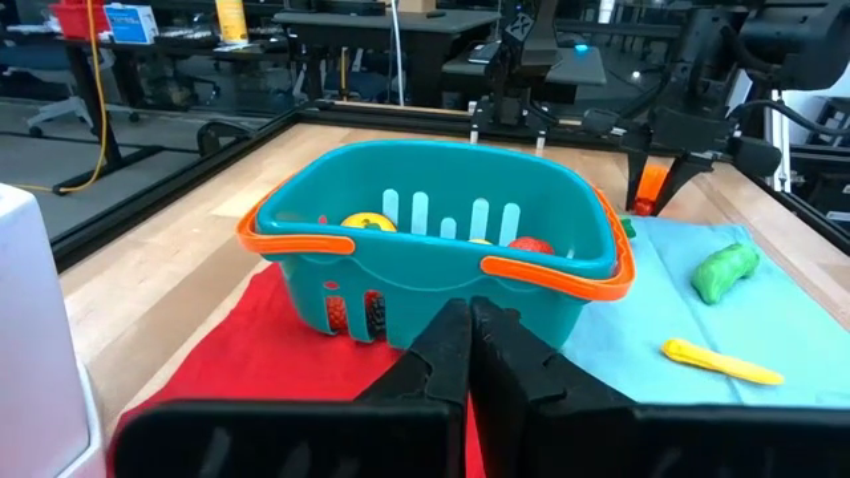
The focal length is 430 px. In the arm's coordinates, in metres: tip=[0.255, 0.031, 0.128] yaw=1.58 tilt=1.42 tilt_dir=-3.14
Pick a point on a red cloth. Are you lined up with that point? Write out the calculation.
Red cloth: at (231, 369)
Where the gripper would land if lowered straight down: below the image
Error right in the image: about -0.130 m
Error up in the image: about 0.112 m
Image right, in the arm's axes = (cos(yaw), sin(yaw)) = (cos(1.58), sin(1.58)) = (-0.009, 1.000)
Image up, in the arm's axes = (-sin(yaw), cos(yaw)) = (-1.000, -0.009)
Move = error right * image right + error up * image up = -0.130 * (-0.009, 1.000) + 0.112 * (-1.000, -0.009) = (-0.111, -0.131) m
Goal = tip + move = (0.255, 0.031) + (-0.111, -0.131) = (0.144, -0.100) m
Distance to move = sqrt((-0.111)^2 + (-0.131)^2) = 0.172 m
Lined up (within 0.02 m)? 0.172 >= 0.02, so no
